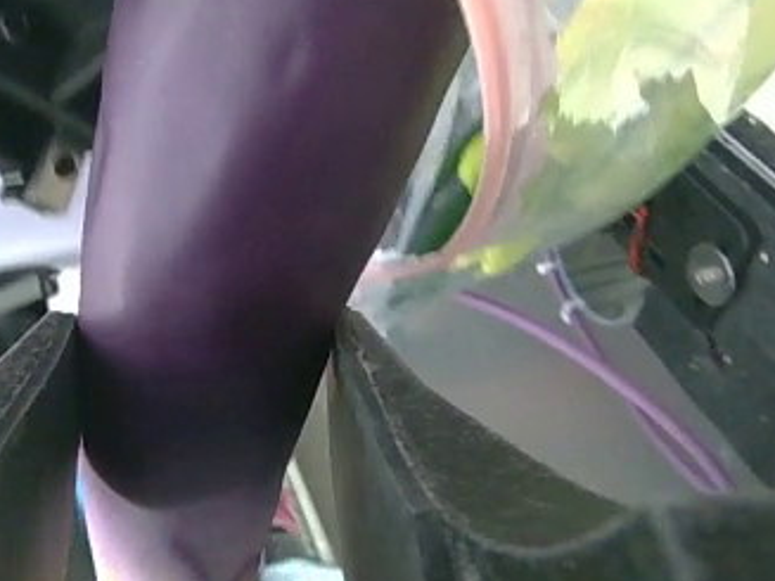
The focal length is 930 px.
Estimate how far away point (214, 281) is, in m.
0.121
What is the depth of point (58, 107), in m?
0.200
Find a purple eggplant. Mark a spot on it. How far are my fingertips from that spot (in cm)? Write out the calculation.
Where the fingertips would meet: at (212, 325), depth ≈ 14.9 cm
Purple eggplant: at (287, 36), depth ≈ 10.6 cm
Forward = object depth - fingertip depth = 10.6 - 14.9 = -4.3 cm
Right of the fingertips ≈ 1.0 cm
Down from the fingertips ≈ -3.8 cm
Straight-line distance = sqrt(forward^2 + right^2 + down^2) = sqrt((-4.3)^2 + 1.0^2 + (-3.8)^2) = 5.8 cm
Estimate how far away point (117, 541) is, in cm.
14.8
